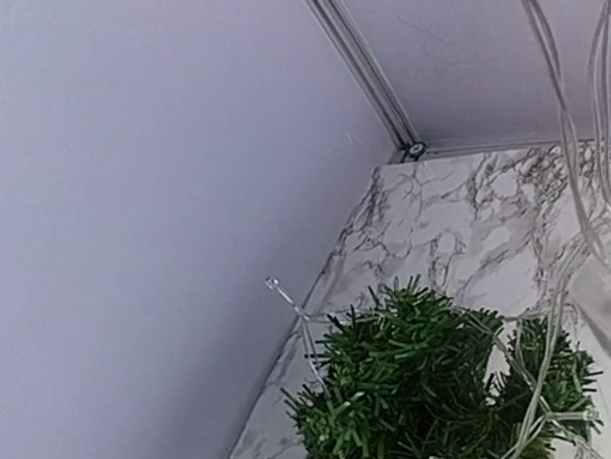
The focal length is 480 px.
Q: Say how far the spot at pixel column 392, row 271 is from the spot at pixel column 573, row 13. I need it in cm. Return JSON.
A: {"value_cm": 44.3}
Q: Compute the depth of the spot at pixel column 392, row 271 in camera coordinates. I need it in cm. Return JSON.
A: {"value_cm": 64.3}
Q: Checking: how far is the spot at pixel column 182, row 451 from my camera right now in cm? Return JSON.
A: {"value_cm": 55.3}
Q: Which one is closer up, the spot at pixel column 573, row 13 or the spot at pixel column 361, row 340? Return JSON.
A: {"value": "spot at pixel column 361, row 340"}
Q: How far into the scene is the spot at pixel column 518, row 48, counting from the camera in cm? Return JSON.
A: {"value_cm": 62.0}
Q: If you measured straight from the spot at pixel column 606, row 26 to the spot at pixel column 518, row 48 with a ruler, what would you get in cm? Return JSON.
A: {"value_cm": 14.0}
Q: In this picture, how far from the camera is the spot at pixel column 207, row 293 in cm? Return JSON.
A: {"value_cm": 59.5}
